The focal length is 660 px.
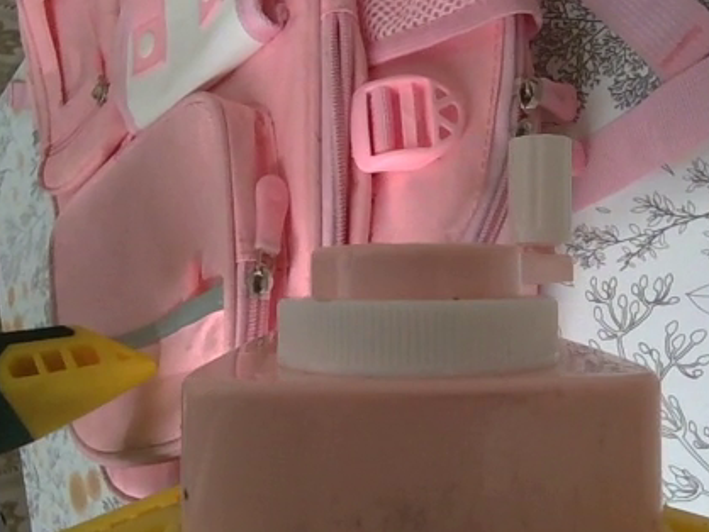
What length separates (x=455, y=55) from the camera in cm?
24.5

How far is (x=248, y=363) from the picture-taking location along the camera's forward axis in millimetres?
82

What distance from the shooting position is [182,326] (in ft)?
0.948

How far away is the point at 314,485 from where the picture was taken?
6.8 centimetres

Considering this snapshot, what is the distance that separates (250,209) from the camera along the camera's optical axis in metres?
0.259

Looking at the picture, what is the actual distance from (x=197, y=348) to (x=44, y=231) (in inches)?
18.27

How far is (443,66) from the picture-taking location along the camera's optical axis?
0.247 metres

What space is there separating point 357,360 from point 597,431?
2.7 cm

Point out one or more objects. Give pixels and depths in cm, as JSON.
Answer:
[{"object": "pink square bottle", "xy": [423, 471], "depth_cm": 6.7}, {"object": "white screw cap", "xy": [419, 332], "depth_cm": 7.1}]

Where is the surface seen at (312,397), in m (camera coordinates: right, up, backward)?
(-0.004, -0.014, -0.069)

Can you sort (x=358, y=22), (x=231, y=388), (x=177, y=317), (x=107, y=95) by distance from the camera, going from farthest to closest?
(x=107, y=95)
(x=177, y=317)
(x=358, y=22)
(x=231, y=388)

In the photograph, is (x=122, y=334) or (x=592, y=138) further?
(x=122, y=334)

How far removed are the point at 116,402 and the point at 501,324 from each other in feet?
0.949

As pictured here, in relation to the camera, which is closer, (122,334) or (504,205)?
(504,205)

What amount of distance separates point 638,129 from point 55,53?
1.178ft

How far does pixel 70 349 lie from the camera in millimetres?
286

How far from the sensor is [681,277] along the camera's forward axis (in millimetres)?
229

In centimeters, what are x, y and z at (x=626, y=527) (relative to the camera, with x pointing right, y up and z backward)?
(3.0, -2.9, -6.9)
